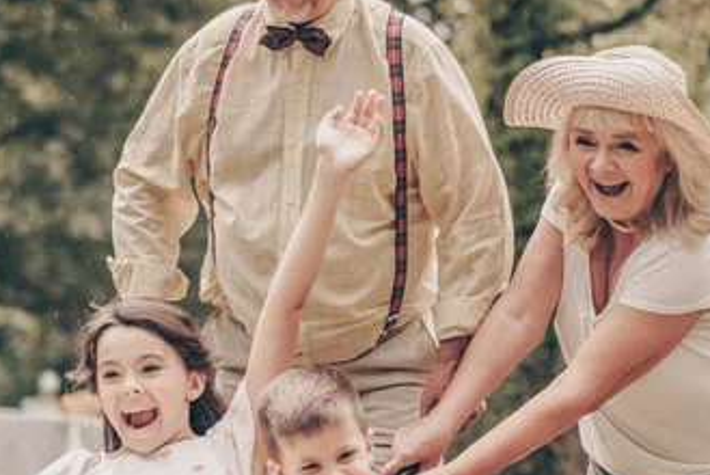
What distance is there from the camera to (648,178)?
2896 mm

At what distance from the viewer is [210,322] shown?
353 cm

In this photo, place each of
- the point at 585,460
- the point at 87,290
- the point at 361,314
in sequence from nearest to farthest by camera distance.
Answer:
1. the point at 361,314
2. the point at 585,460
3. the point at 87,290

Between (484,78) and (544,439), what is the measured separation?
17.4ft

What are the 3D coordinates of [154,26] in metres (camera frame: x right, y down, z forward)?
(-1.20, -1.26, 10.84)

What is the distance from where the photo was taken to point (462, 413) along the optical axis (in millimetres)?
3030

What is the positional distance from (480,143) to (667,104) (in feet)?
1.88

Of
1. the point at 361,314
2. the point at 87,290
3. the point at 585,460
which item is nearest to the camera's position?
the point at 361,314

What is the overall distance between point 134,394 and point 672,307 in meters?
0.86

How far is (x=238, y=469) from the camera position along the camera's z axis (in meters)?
2.97

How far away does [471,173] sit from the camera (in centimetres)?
333

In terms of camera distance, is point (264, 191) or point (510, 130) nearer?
point (264, 191)

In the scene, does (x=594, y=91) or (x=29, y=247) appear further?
(x=29, y=247)

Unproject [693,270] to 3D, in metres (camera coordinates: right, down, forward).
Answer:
(0.52, 0.05, 2.83)

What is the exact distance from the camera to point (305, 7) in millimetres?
3288

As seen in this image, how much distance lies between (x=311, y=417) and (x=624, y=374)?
0.53 metres

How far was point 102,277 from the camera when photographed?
37.0ft

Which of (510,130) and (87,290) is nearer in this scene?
(510,130)

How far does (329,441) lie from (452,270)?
761 mm

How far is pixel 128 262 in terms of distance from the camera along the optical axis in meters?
3.48

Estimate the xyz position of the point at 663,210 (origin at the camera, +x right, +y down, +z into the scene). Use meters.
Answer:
(0.49, -0.04, 2.89)

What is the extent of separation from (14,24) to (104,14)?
543 millimetres

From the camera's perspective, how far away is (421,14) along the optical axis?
38.1 feet
